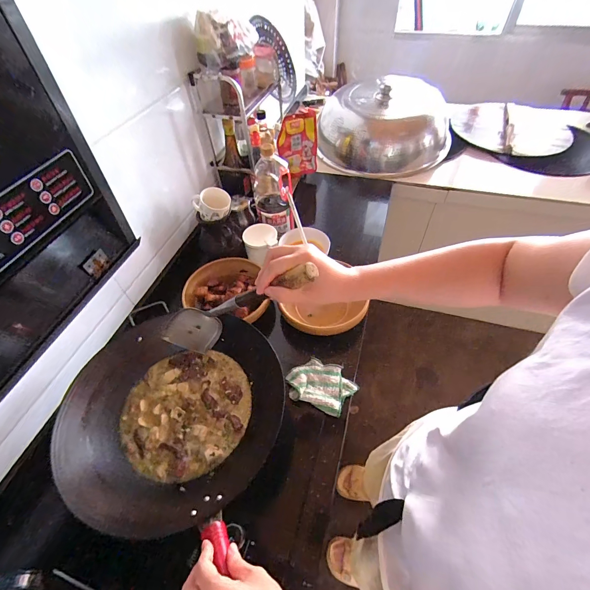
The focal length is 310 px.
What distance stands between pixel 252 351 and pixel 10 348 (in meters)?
0.53

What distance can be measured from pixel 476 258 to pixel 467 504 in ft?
0.91

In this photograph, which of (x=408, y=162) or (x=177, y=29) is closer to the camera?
(x=177, y=29)

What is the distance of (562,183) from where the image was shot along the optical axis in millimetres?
1173

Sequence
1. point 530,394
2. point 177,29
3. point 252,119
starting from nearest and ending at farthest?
point 530,394
point 177,29
point 252,119

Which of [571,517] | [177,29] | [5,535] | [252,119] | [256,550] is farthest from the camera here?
[256,550]

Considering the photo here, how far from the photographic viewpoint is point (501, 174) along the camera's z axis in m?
1.23

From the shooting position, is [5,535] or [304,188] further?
[304,188]

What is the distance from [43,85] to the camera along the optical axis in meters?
0.42

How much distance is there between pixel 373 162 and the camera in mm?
1268

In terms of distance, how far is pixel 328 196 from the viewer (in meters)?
1.30

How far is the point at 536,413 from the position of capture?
0.23 metres

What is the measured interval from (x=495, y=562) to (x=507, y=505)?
37mm

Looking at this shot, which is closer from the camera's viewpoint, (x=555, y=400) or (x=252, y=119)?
(x=555, y=400)

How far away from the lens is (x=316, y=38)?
209.3 centimetres

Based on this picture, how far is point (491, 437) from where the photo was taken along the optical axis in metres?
0.26

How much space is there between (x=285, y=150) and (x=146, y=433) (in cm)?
101.2

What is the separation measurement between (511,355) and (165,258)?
1.46 metres

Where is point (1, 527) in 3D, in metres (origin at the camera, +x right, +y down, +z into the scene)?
(-0.515, 0.409, 0.541)

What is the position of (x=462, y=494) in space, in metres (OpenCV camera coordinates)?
(0.151, 0.181, 0.278)

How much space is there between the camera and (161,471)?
1.674 feet

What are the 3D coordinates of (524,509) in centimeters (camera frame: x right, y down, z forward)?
(15.6, 14.6, 20.9)

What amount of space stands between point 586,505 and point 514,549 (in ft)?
0.19
